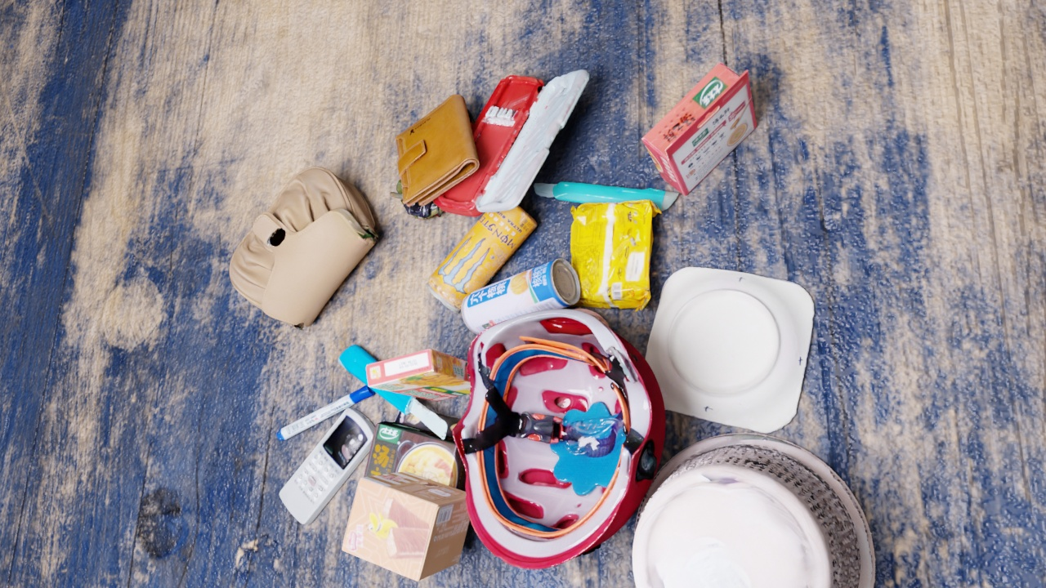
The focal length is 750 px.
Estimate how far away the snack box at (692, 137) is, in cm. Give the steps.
Edge pixels: (657, 169), (749, 78)
True size ≈ 13.8 cm
Apparent size = sqrt((749 - 657)^2 + (169 - 78)^2) = 129 px
Distance = focal length * true size / apparent size = 750 * 13.8 / 129 = 80.2 cm
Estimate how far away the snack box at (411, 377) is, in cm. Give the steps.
Edge pixels: (366, 374), (465, 374)
True size ≈ 11.0 cm
Apparent size = 465 - 366 = 99 px
Distance = focal length * true size / apparent size = 750 * 11.0 / 99 = 83.3 cm
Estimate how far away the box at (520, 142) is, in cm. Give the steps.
Edge pixels: (435, 203), (587, 71)
True size ≈ 23.9 cm
Apparent size = sqrt((587 - 435)^2 + (203 - 71)^2) = 201 px
Distance = focal length * true size / apparent size = 750 * 23.9 / 201 = 89.2 cm
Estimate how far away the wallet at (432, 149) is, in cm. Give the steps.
Edge pixels: (460, 95), (406, 205)
True size ≈ 14.9 cm
Apparent size = sqrt((460 - 406)^2 + (205 - 95)^2) = 123 px
Distance = focal length * true size / apparent size = 750 * 14.9 / 123 = 90.9 cm
